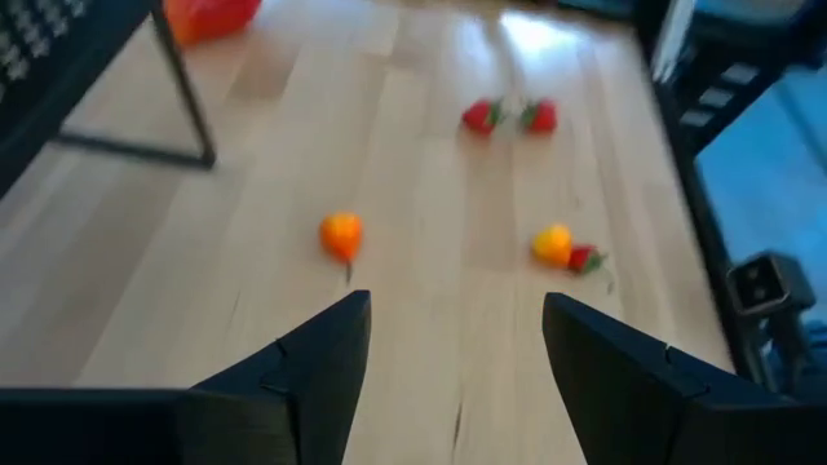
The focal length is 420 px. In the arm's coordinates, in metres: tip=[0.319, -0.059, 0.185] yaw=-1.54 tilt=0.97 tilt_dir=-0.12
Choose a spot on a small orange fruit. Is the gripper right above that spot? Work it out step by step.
Small orange fruit: at (340, 230)
Where the gripper would land: (373, 435)
Offset right in the picture: about -0.035 m
Offset up in the picture: about 0.133 m
Picture right, in the arm's axes = (cos(yaw), sin(yaw)) = (cos(-1.54), sin(-1.54)) = (0.031, -1.000)
Picture up, in the arm's axes = (-sin(yaw), cos(yaw)) = (1.000, 0.031)
Move = offset right * picture right + offset up * picture up = -0.035 * (0.031, -1.000) + 0.133 * (1.000, 0.031) = (0.132, 0.039) m
New position = tip + move = (0.319, -0.059) + (0.132, 0.039) = (0.451, -0.020) m
Length of the move = sqrt(0.132^2 + 0.039^2) = 0.138 m
Lined up (within 0.02 m)? 0.138 >= 0.02, so no
